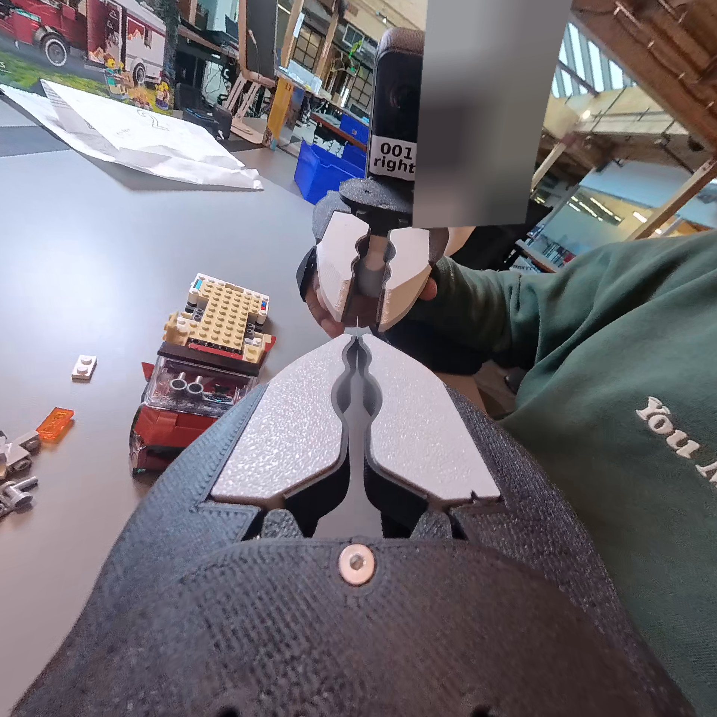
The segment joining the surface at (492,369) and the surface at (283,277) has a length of two hundred twenty-nine centimetres.
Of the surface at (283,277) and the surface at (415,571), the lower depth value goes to the surface at (415,571).
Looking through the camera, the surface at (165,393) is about fifteen centimetres away.
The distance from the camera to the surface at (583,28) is three hundred sixty-nine centimetres.
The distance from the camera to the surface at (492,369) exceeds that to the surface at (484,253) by one hundred thirteen centimetres.
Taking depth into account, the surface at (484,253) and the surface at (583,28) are four hundred ninety-one centimetres apart.
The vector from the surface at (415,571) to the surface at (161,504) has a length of five centimetres.
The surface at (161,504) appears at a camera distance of six centimetres.
